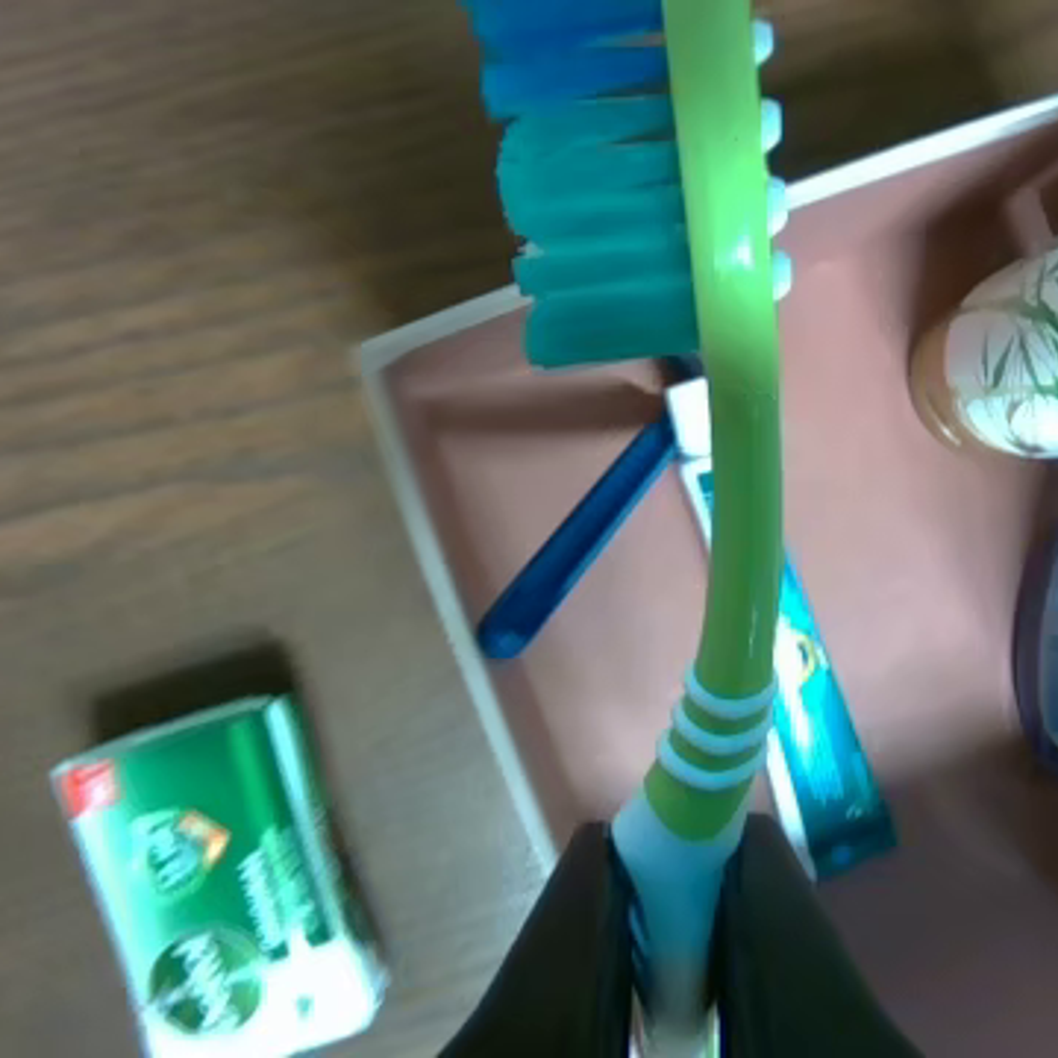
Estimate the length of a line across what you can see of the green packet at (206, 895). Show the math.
Actual span ≈ 5.4 cm
Edge pixels: (111, 928), (331, 854)
Apparent span = √((331 - 111)² + (928 - 854)²) = 232 px
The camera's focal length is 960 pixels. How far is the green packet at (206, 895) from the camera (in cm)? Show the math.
Distance = focal length · actual span / apparent span = 960 · 5.4 / 232 = 22.3 cm
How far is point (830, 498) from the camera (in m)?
0.274
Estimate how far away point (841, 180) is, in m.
0.196
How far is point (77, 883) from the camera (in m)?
0.254
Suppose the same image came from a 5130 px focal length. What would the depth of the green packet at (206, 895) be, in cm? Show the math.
Distance = focal length · actual span / apparent span = 5130 · 5.4 / 232 = 119.4 cm
